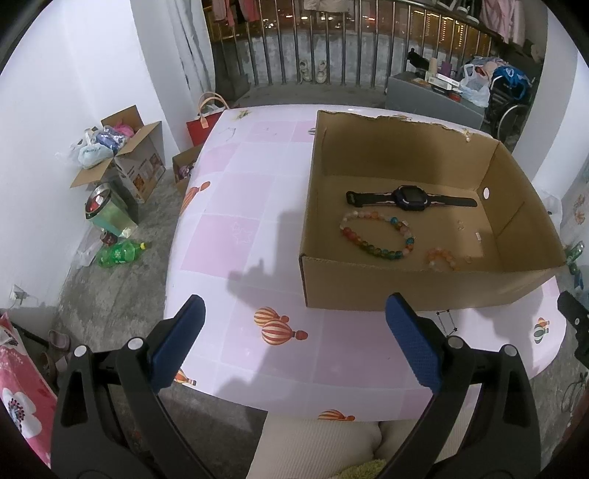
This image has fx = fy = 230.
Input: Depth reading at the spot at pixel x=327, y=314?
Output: Approx. 22.9cm
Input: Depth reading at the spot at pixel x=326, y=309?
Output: Approx. 23.2cm
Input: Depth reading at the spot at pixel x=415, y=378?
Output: Approx. 17.7cm
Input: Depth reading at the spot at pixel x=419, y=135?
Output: Approx. 27.7cm
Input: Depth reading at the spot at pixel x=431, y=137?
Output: Approx. 27.4cm
